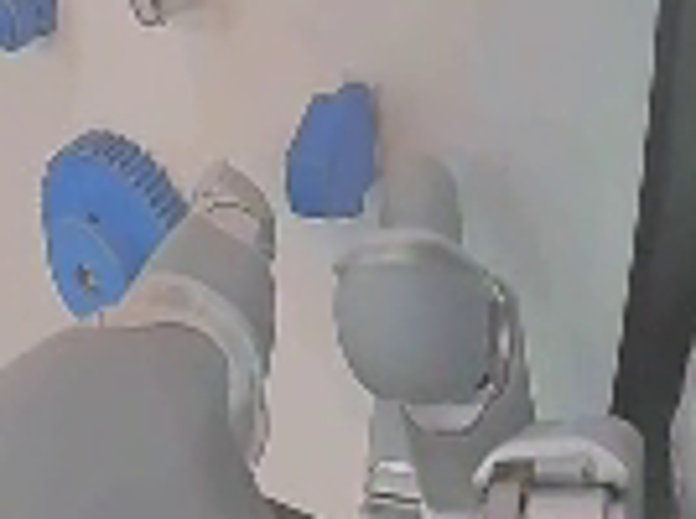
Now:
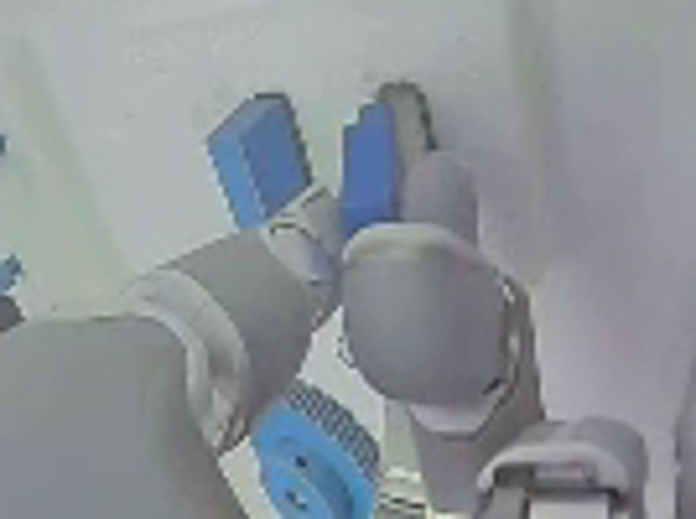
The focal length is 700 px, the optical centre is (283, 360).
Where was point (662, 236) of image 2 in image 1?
out of view
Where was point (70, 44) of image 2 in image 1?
out of view
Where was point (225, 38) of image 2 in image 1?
out of view
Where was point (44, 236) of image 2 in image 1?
out of view
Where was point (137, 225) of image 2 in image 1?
out of view
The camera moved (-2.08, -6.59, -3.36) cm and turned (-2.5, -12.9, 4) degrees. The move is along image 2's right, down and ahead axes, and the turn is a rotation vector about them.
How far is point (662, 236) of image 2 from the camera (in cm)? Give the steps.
Same point in image 1: out of view, so can't triangulate
Estimated depth ≈ 12.0 cm
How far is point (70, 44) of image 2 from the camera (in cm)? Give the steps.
Same point in image 1: out of view, so can't triangulate
Estimated depth ≈ 21.0 cm
